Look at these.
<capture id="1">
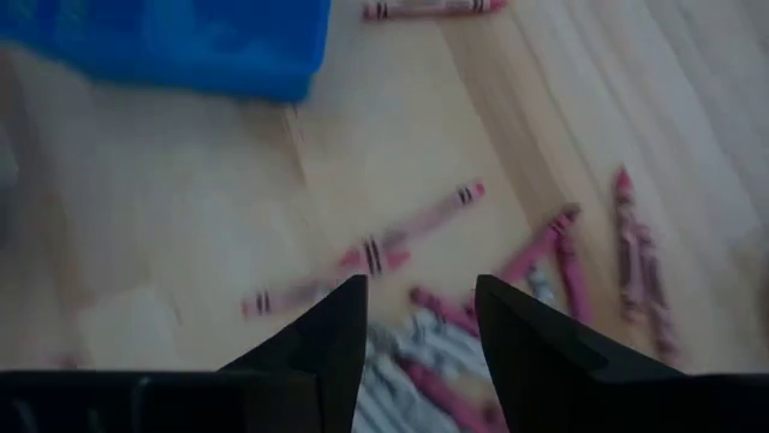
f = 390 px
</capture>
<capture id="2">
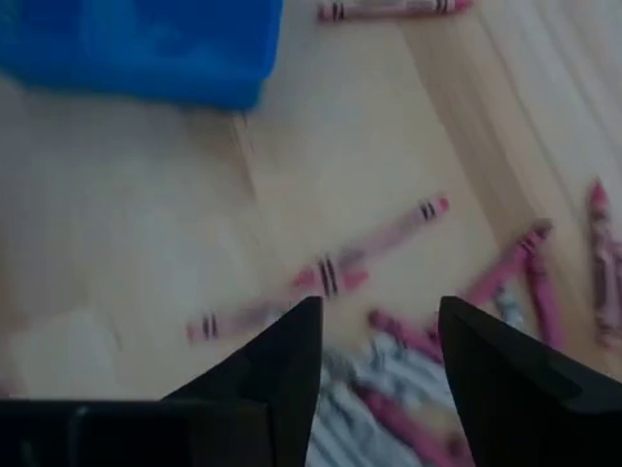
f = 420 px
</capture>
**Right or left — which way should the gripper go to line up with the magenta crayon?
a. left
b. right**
b. right

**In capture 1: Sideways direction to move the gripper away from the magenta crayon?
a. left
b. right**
a. left

